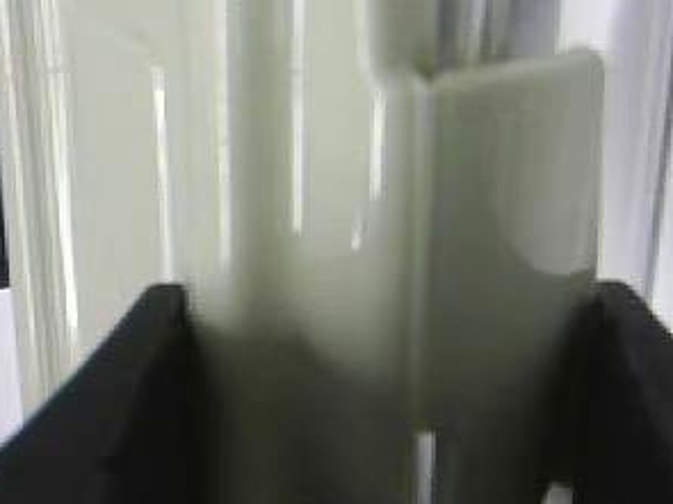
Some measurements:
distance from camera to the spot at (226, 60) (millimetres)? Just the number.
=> 97
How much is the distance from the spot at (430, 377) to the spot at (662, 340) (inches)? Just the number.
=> 0.9
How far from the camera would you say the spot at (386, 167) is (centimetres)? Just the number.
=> 9.1
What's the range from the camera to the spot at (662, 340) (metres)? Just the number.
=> 0.104
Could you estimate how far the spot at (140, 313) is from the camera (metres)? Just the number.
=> 0.114
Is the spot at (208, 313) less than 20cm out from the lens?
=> yep
